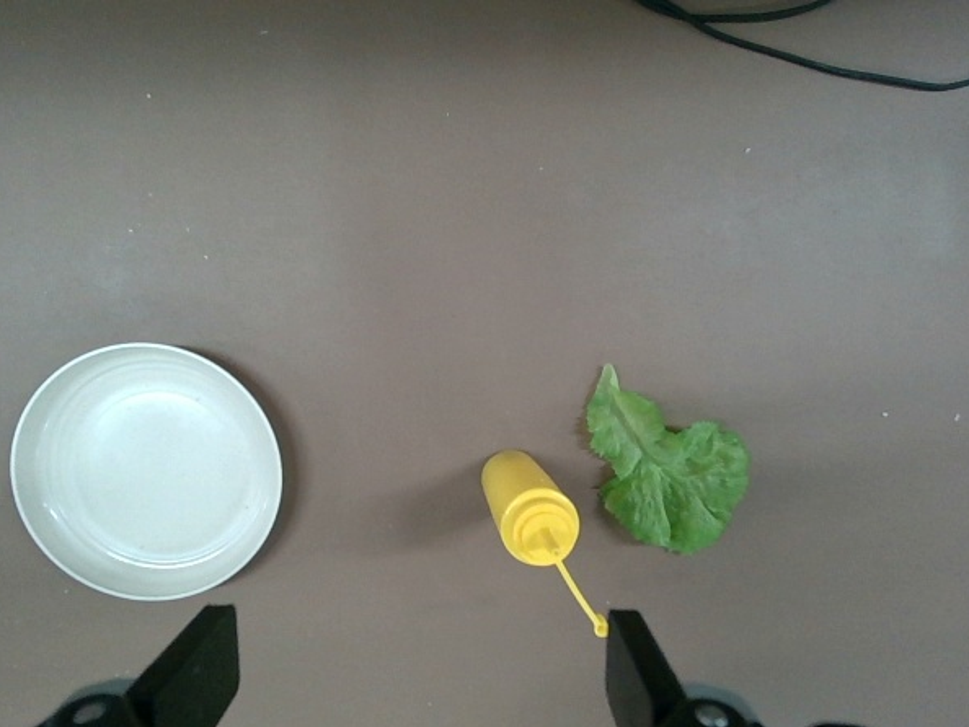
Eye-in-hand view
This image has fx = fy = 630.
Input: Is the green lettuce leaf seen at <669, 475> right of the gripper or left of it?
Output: Right
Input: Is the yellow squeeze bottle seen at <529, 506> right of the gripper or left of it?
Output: Right
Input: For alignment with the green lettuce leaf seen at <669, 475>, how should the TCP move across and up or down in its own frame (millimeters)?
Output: Right 176 mm; down 46 mm
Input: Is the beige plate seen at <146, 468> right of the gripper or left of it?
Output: Left
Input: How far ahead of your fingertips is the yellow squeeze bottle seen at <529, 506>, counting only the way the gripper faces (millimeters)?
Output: 206 mm
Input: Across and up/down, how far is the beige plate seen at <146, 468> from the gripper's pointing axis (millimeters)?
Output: Left 239 mm; down 37 mm
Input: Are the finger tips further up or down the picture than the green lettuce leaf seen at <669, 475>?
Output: Down
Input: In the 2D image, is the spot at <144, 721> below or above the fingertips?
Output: Below
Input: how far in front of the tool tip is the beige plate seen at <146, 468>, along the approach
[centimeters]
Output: 32.8 cm
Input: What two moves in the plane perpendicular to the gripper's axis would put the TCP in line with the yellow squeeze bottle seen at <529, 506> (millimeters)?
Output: Right 48 mm; down 31 mm
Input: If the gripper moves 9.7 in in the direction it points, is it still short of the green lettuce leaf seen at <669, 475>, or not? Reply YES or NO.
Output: YES
